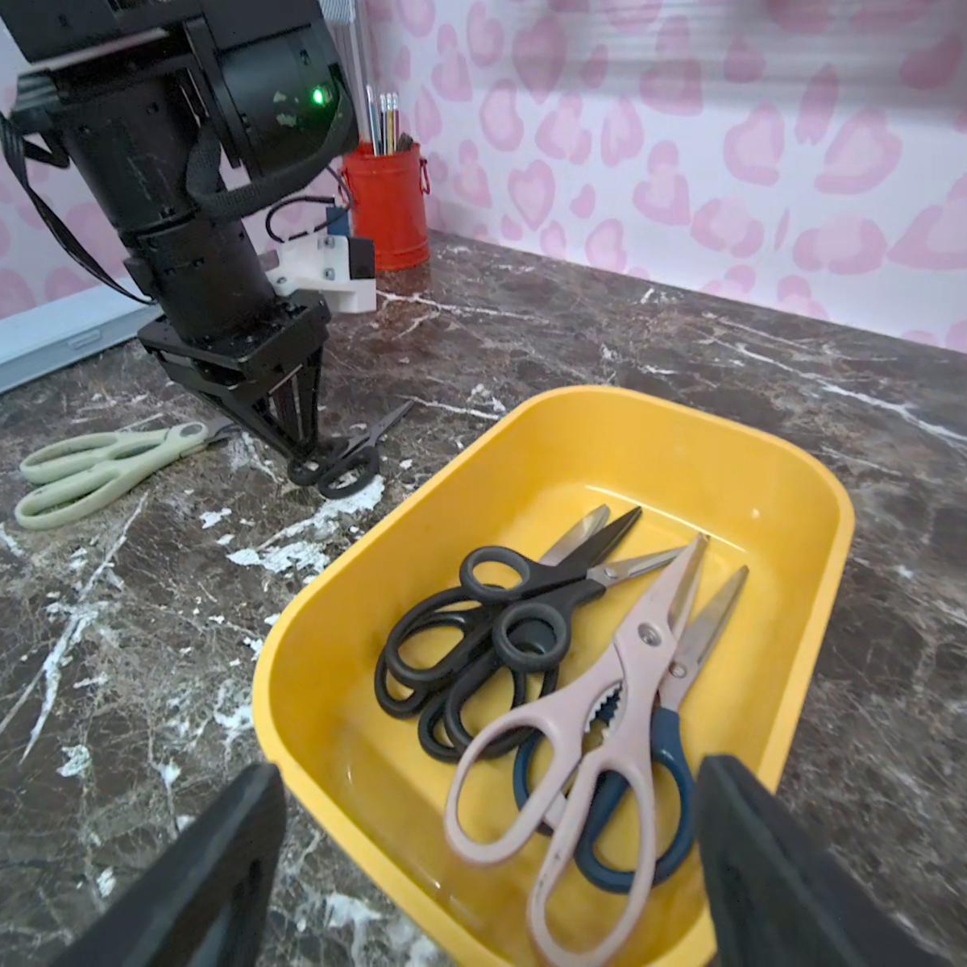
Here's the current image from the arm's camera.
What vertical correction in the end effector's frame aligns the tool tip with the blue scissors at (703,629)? Move 0.083 m down.
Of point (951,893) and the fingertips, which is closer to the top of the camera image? The fingertips are closer to the top edge than point (951,893).
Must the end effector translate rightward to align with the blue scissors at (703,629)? yes
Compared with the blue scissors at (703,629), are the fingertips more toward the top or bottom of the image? The fingertips are nearer the bottom of the image than the blue scissors at (703,629).
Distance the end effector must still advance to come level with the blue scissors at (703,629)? 0.139 m in the pointing direction.
